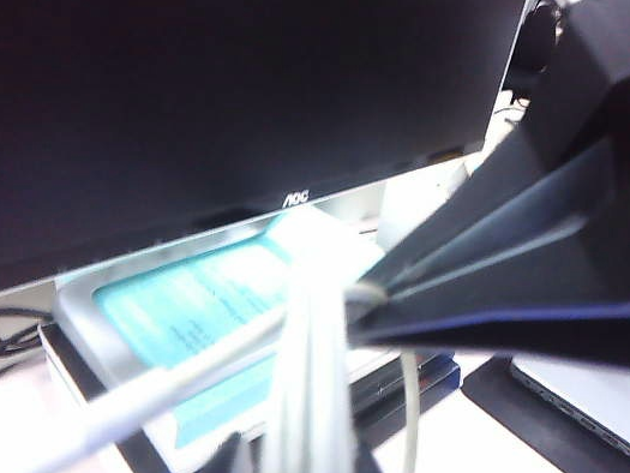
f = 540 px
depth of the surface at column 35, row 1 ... 0.23m
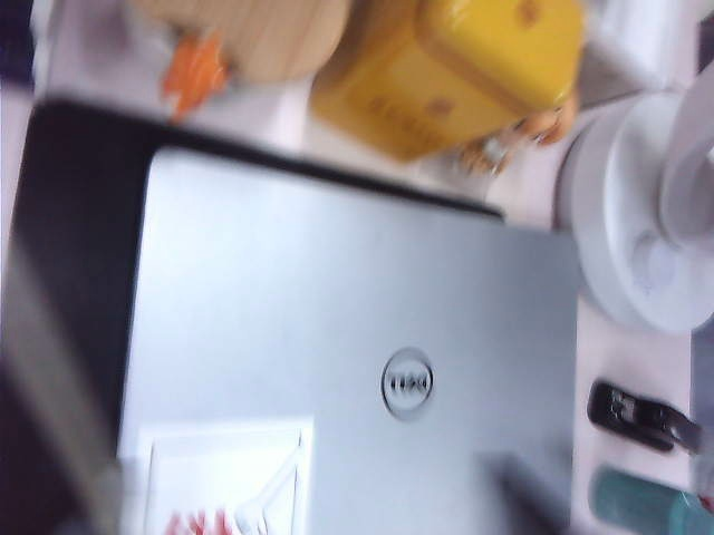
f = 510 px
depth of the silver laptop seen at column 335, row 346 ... 0.30m
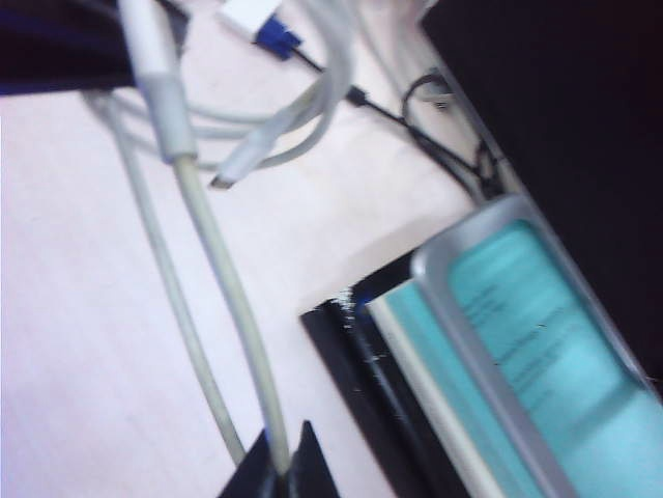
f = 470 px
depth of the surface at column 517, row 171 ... 0.28m
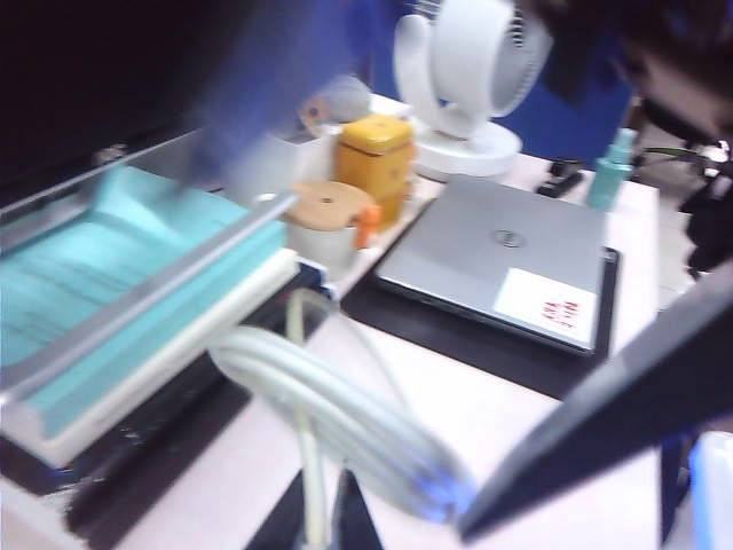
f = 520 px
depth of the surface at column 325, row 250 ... 0.54m
